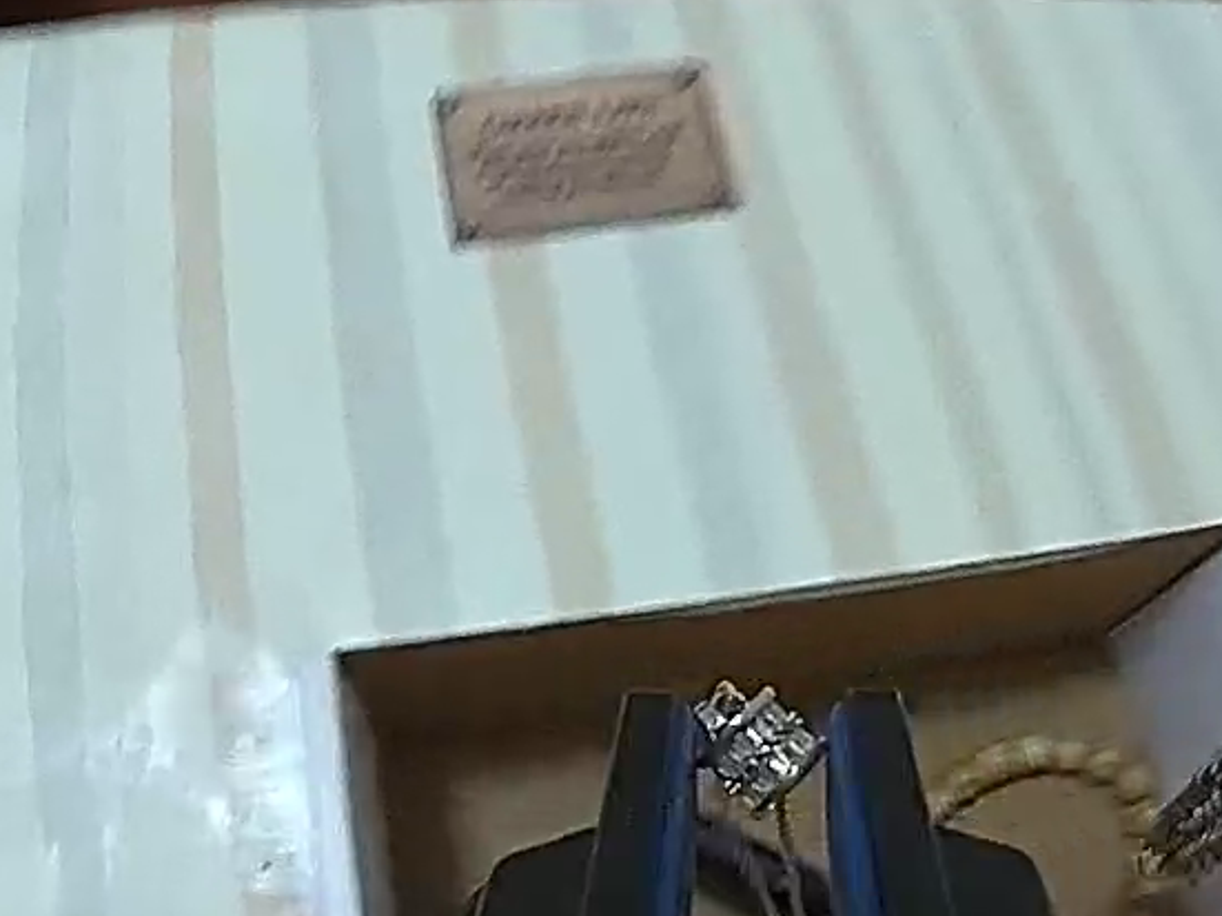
longest side of the brown label at (611, 145) ... 7 cm.
the brown label at (611, 145) camera range ... 35 cm.
